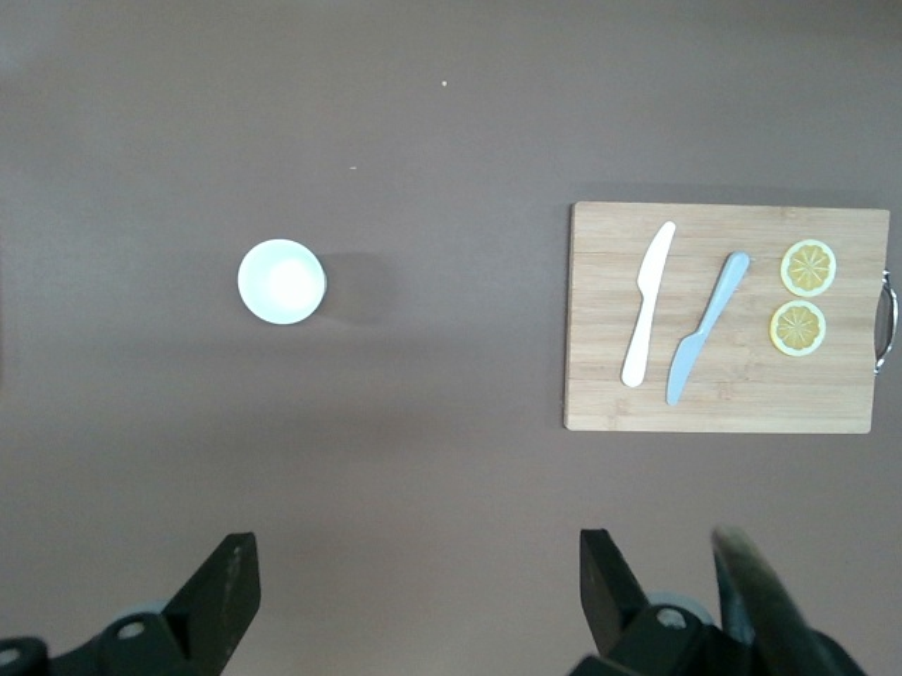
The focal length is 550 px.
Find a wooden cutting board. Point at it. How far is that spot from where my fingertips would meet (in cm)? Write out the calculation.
Where the fingertips would meet: pixel (418, 538), depth ≈ 16.4 cm
Wooden cutting board: pixel (743, 387), depth ≈ 57.4 cm
Forward = object depth − fingertip depth = 57.4 − 16.4 = 41.0 cm
Right of the fingertips ≈ 31.7 cm
Down from the fingertips ≈ -0.9 cm
Total distance = √(forward² + right² + down²) = √(41.0² + 31.7² + (-0.9)²) = 51.8 cm
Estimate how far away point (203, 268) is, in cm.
57.0
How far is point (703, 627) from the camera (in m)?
0.104
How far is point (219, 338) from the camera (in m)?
0.577
